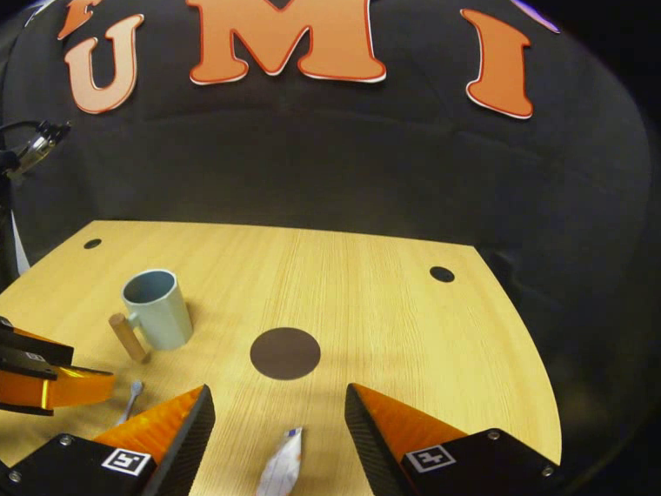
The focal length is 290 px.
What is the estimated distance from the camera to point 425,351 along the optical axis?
0.340 meters

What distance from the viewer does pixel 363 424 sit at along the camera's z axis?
0.329ft

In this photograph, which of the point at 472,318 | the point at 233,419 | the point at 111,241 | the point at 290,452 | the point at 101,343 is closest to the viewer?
the point at 290,452

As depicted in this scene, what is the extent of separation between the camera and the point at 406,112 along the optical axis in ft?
1.456

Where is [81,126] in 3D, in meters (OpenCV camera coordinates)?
(-0.571, -0.370, 0.407)

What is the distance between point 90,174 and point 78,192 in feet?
0.220

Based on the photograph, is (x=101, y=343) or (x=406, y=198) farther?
(x=406, y=198)

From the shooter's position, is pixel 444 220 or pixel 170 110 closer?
pixel 170 110

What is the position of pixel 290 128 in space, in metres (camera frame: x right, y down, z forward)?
(-0.063, -0.257, 0.478)

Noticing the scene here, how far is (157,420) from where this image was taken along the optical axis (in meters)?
0.078

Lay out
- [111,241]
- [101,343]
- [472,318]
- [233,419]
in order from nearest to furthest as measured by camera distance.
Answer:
[233,419] < [101,343] < [472,318] < [111,241]

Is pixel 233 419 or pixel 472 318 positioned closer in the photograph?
pixel 233 419

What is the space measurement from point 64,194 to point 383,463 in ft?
2.808

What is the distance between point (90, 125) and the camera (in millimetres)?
416

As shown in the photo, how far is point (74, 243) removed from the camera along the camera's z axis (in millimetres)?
484

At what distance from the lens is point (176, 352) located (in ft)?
0.930

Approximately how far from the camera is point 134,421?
7.2 centimetres

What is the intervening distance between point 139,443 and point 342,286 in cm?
39.7

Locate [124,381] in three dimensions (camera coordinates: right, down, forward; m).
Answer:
(-0.235, 0.178, 0.225)

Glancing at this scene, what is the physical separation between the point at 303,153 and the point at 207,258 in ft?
0.964

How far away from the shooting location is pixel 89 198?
52.9 cm

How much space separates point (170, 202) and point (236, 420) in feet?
1.878

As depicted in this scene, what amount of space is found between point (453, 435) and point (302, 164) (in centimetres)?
53.5
